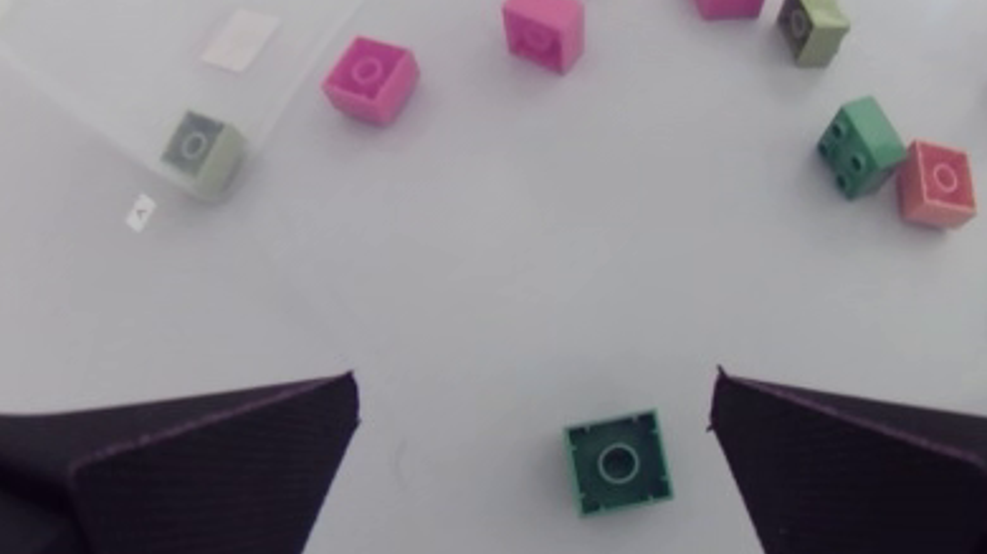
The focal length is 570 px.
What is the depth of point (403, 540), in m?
0.188
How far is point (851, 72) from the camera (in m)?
0.249
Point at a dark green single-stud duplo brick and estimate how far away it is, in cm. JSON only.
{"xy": [616, 446], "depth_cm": 17.8}
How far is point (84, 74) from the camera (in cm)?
29.2
